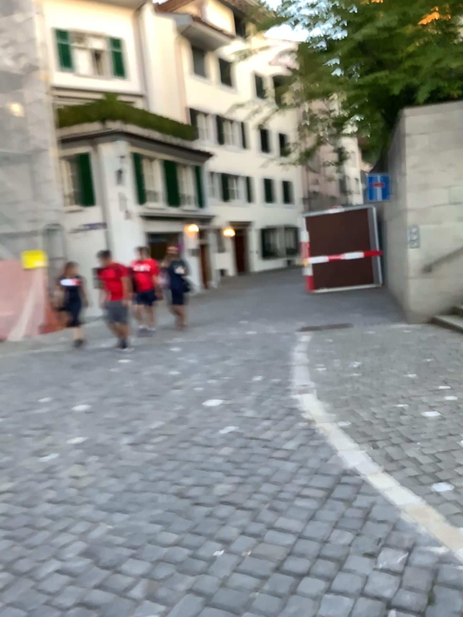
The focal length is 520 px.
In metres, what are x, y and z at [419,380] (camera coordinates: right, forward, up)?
(1.76, 4.80, -0.73)

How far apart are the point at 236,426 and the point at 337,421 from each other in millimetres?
811

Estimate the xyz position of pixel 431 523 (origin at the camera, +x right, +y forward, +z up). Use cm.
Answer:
(99, 253, -109)

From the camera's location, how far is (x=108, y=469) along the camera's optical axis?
3490 millimetres

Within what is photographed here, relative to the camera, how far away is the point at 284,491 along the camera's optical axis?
2973mm

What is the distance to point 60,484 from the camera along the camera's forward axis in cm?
331

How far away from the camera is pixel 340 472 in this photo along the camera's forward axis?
318 centimetres

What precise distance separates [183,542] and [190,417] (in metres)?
2.07

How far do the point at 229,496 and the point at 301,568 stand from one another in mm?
794

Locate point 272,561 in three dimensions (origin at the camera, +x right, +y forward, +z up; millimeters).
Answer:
(187, 2295, -1154)

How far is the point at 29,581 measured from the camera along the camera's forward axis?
231 centimetres

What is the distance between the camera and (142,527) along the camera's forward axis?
8.81 feet

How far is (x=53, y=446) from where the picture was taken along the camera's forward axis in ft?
13.3

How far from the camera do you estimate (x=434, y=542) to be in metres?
2.38

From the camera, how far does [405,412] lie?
407cm
